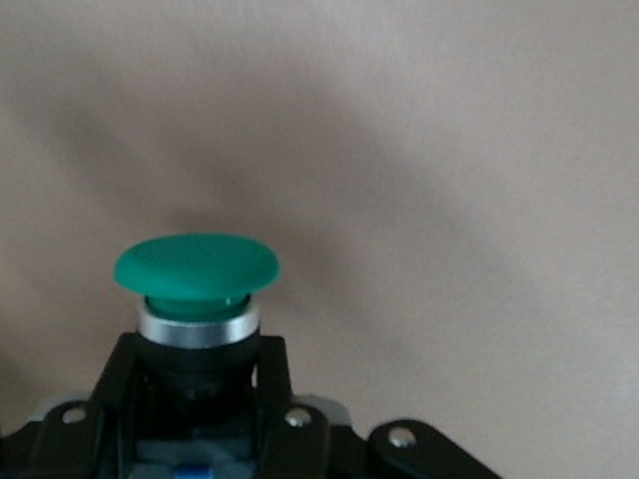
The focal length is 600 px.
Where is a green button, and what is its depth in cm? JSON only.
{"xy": [198, 276], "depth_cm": 14.0}
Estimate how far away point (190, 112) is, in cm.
20.3
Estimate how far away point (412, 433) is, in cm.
10.8
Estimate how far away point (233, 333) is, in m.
0.14
